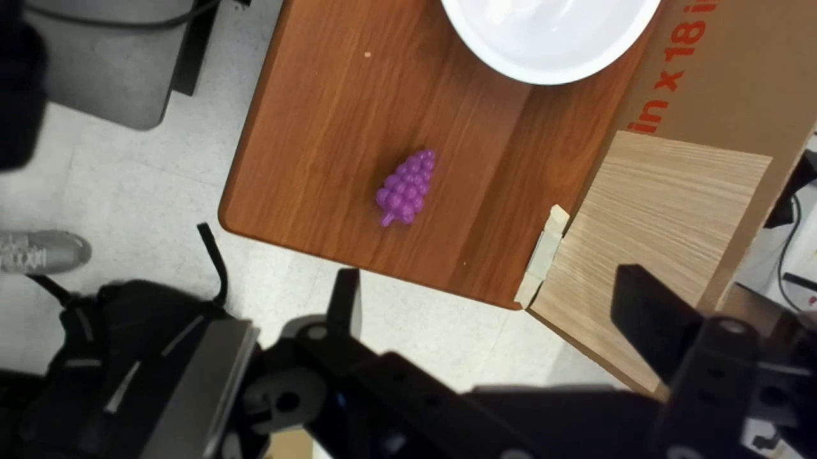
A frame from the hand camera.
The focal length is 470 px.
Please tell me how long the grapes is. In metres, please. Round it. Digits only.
0.08
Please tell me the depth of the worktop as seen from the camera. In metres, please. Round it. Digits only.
0.42
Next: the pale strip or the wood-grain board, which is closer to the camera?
wood-grain board
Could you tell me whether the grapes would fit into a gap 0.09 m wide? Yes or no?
yes
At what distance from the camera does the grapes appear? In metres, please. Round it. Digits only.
0.42
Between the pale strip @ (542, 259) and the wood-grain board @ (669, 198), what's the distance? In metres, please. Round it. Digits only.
0.14
